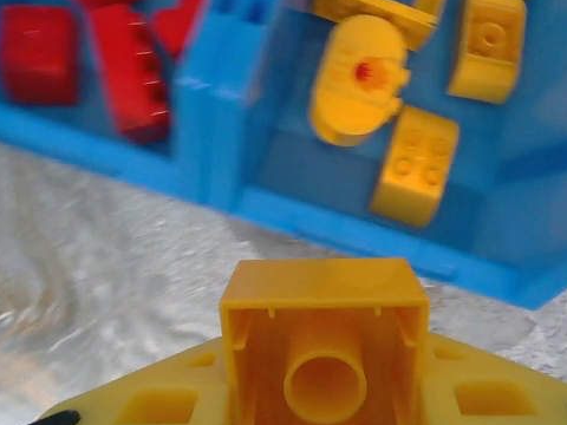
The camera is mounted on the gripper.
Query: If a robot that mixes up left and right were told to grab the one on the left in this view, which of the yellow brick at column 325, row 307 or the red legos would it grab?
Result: the yellow brick
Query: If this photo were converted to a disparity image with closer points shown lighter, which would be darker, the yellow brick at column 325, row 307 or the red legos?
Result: the red legos
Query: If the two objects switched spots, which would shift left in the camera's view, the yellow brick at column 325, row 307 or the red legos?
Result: the yellow brick
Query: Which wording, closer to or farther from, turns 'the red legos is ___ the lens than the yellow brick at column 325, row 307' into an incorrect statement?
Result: closer to
